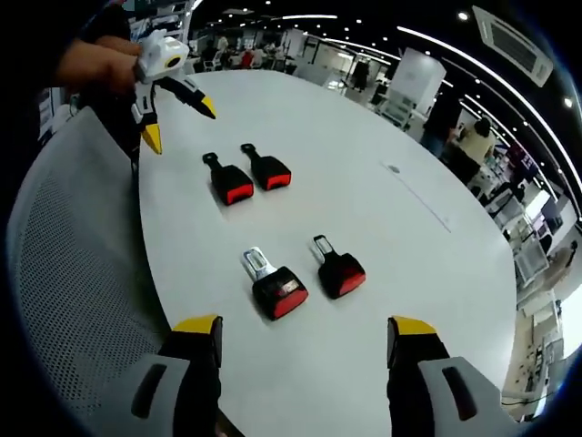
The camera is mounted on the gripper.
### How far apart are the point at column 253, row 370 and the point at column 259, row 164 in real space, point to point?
approx 31.2 cm

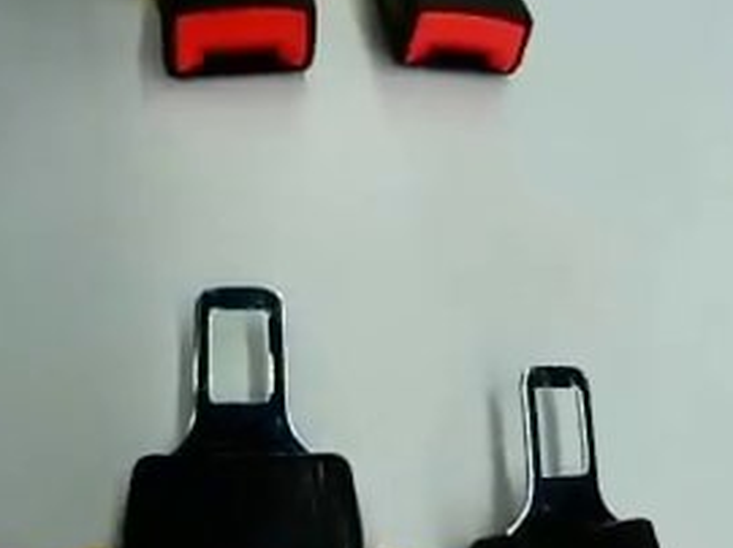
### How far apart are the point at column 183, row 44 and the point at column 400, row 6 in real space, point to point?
approx 8.0 cm

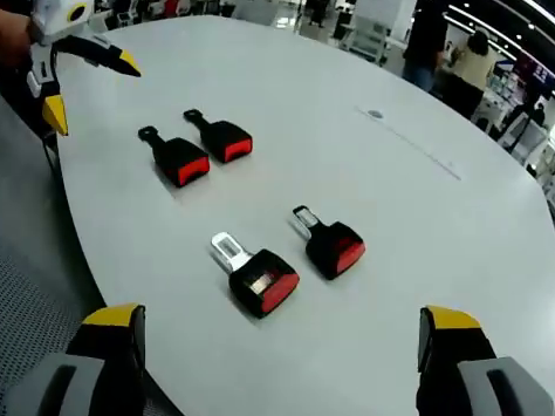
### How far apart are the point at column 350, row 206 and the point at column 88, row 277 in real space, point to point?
approx 33.1 cm

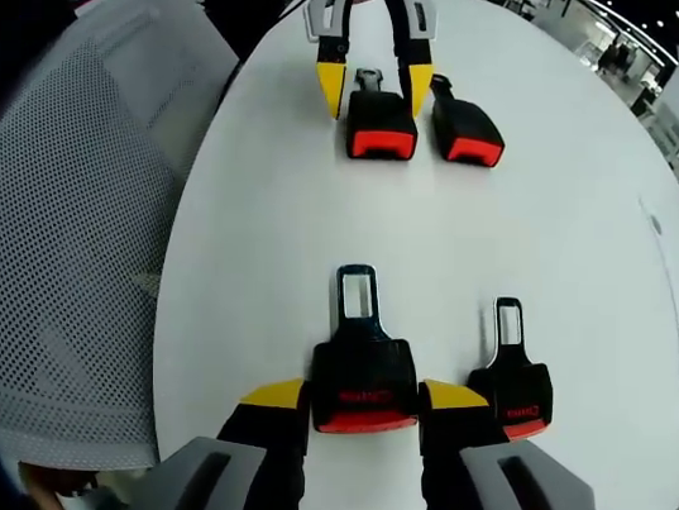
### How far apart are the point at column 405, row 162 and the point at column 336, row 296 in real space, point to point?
approx 12.0 cm

